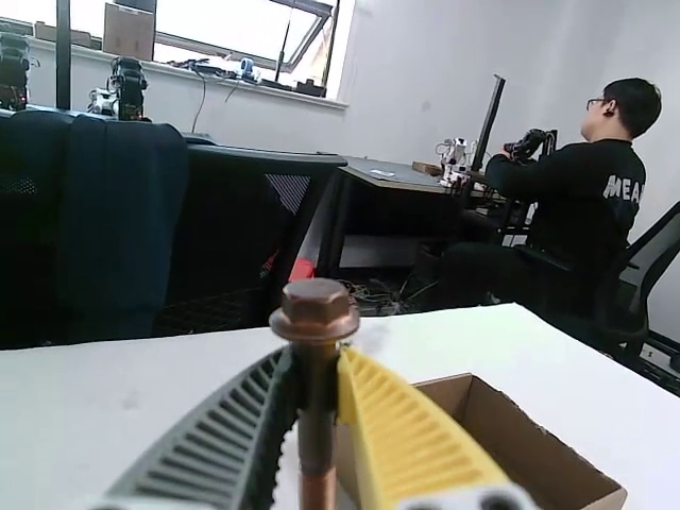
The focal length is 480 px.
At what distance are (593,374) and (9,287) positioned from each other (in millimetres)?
708

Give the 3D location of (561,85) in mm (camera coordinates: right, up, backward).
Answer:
(1239, 969, -2713)

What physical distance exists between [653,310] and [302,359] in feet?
9.13

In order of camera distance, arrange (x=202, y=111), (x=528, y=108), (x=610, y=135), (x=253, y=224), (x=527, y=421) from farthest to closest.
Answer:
(x=528, y=108) > (x=202, y=111) > (x=610, y=135) > (x=253, y=224) > (x=527, y=421)

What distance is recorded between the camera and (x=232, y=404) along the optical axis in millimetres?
105

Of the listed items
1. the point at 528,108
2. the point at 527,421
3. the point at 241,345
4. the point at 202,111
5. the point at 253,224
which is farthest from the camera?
the point at 528,108

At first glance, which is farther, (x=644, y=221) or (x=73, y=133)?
(x=644, y=221)

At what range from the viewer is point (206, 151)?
0.55 m

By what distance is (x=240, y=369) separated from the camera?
47.8 centimetres

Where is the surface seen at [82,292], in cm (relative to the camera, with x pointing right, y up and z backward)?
(-26.9, -3.7, -50.0)

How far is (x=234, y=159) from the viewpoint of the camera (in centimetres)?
58.5

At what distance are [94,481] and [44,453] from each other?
4.8 centimetres

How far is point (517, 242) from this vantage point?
2022 mm

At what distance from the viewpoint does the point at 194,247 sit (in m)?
0.67

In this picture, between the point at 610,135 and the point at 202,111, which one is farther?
the point at 202,111

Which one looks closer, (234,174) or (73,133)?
(73,133)

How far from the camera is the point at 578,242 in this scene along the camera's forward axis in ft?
5.16

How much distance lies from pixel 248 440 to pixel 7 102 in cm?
118.0

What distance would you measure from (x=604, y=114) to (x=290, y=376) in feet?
5.62

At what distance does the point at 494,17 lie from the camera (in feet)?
8.19

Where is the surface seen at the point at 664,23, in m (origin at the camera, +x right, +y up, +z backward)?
(1.555, 1.125, -2.291)

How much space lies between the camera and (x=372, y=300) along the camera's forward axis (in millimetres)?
2722

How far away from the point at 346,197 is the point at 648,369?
157.6cm
